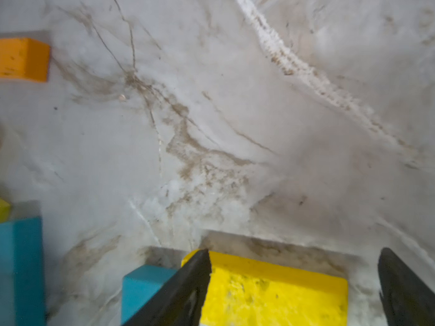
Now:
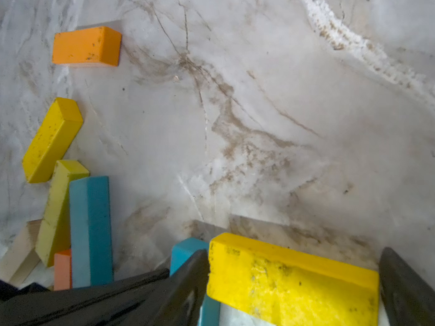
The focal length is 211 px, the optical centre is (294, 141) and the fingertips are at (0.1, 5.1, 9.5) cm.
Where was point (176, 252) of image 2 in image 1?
[128, 283]
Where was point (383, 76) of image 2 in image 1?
[328, 100]
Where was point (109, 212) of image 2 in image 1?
[42, 250]
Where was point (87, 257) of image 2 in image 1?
[11, 314]
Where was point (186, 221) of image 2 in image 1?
[141, 248]
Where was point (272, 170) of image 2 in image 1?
[231, 188]
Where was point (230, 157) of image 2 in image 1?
[188, 178]
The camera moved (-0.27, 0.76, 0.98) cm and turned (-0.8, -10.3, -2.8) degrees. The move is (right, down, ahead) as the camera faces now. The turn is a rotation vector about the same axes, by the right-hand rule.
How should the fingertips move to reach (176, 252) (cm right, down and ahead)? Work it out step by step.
Same point in image 1: (128, 283)
Lens distortion: small
Without the rotation = (128, 283) rotated by (0.8, 10.3, 2.8) degrees = (178, 257)
Disparity in y = 257 - 252 = 5 px, too small to triangulate
Estimated depth: about 12.7 cm
Right of the camera: about -7.1 cm
Down from the camera: about 6.3 cm
Offset = (right, down, depth) - fingertips = (-7.1, 6.3, 12.7) - (0.1, 5.1, 9.5) = (-7.2, 1.2, 3.2) cm
Would the fingertips close on that exact spot? no
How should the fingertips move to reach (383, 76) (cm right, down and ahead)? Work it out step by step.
Same point in image 1: (328, 100)
Lens distortion: small, but non-square pixels can throw off triangulation
Estimated depth: about 10.1 cm
Right of the camera: about 4.3 cm
Down from the camera: about -2.9 cm
Offset = (right, down, depth) - fingertips = (4.3, -2.9, 10.1) - (0.1, 5.1, 9.5) = (4.2, -8.0, 0.6) cm
Would the fingertips close on that exact spot? no
